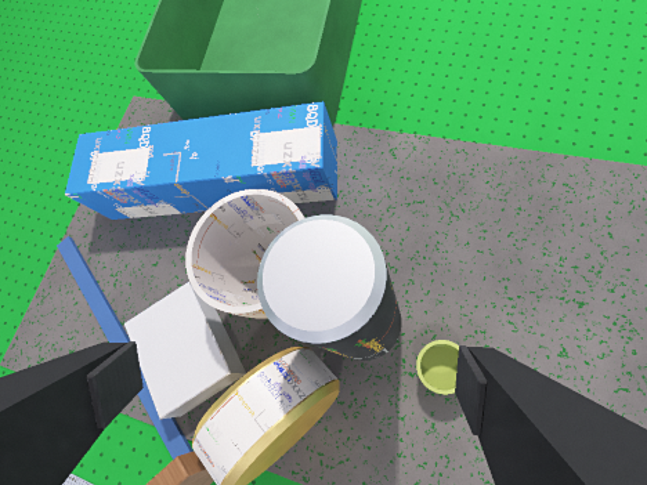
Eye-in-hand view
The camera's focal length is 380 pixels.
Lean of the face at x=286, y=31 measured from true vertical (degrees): 90°
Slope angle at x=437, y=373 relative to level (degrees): 0°
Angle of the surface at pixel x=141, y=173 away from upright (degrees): 90°
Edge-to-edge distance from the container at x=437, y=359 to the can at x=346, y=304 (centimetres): 1.8 cm
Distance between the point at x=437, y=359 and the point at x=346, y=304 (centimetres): 13.5 cm
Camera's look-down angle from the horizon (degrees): 65°
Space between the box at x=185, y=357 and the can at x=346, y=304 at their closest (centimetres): 6.8 cm
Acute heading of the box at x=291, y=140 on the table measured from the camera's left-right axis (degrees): 1°
